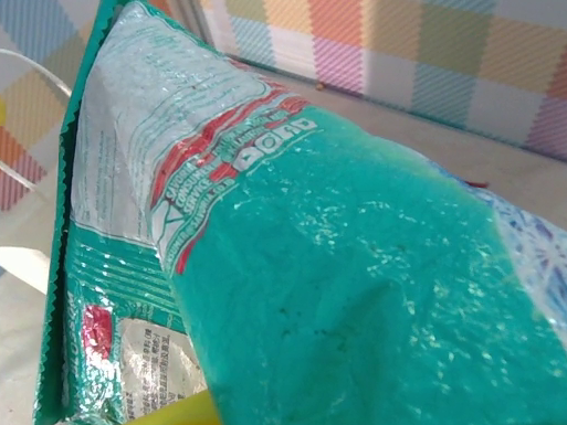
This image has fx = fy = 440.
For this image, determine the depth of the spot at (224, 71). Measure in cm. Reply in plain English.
From the lens, the spot at (224, 71) is about 9.4 cm away.
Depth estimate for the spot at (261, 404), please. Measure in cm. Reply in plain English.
In camera coordinates, the spot at (261, 404) has a depth of 5.7 cm.
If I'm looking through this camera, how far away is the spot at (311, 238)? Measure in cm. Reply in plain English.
The distance from the camera to the spot at (311, 238) is 6.7 cm.
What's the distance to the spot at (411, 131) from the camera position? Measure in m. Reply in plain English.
The depth of the spot at (411, 131) is 0.658 m.
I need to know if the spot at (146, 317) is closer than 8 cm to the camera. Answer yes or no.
no
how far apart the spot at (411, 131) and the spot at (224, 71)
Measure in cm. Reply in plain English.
The straight-line distance between the spot at (411, 131) and the spot at (224, 71) is 60.7 cm.
